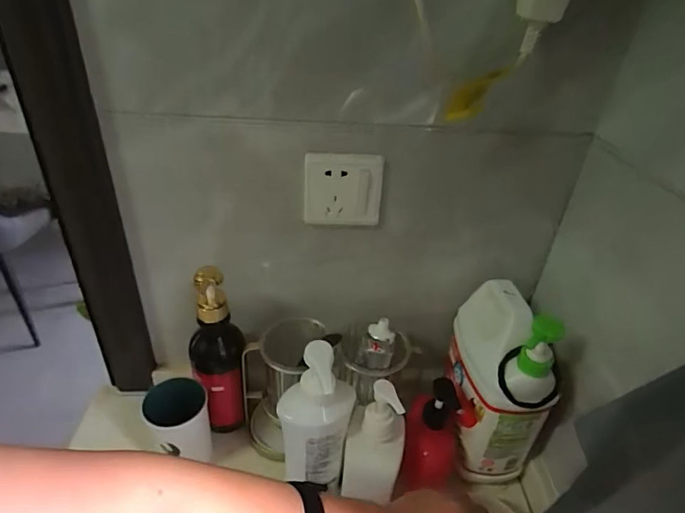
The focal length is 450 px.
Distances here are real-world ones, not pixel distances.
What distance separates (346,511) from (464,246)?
1.097 ft

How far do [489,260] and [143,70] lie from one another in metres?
0.445

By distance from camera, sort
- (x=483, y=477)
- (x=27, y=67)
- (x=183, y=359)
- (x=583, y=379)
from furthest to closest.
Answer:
1. (x=183, y=359)
2. (x=483, y=477)
3. (x=583, y=379)
4. (x=27, y=67)

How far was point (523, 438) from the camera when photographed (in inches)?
19.99

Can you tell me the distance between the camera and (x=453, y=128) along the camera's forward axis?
46.1 centimetres

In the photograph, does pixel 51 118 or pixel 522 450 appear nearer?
pixel 51 118

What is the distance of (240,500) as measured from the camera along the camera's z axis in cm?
31.6

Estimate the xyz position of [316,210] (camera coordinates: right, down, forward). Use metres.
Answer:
(-0.030, -0.051, 0.512)

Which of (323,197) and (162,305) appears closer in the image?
(323,197)

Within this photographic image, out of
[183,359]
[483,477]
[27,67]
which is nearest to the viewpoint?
[27,67]

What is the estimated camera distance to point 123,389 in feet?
2.129

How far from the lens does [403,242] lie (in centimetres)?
56.4

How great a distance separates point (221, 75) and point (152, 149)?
0.106 meters

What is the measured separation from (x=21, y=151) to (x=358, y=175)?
144.5 cm

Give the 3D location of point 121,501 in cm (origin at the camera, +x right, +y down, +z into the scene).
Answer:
(-12.8, 14.2, 26.1)

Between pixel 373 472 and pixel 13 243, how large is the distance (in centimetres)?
149.7

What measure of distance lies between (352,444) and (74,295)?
171.5cm

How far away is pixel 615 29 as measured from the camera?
409mm

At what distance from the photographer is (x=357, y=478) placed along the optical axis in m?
0.469

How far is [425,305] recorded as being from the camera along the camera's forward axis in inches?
24.94

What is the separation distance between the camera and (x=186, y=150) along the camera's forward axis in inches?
18.66

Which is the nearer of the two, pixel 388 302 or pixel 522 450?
pixel 522 450

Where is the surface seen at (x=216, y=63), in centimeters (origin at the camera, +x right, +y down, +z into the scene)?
(-12.8, -19.5, 46.0)
